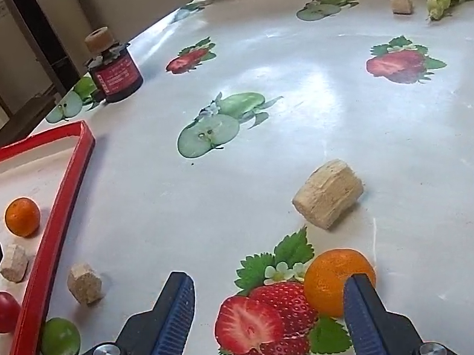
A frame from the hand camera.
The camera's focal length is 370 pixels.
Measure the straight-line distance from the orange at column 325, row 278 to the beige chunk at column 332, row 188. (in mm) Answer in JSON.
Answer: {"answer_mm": 60}
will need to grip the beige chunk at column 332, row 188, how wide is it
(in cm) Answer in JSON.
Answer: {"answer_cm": 3.9}
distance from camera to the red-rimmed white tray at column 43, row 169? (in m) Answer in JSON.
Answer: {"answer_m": 0.367}
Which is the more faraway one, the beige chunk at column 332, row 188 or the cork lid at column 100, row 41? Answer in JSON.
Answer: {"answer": "cork lid"}
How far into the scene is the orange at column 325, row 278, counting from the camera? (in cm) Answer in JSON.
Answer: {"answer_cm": 17.1}
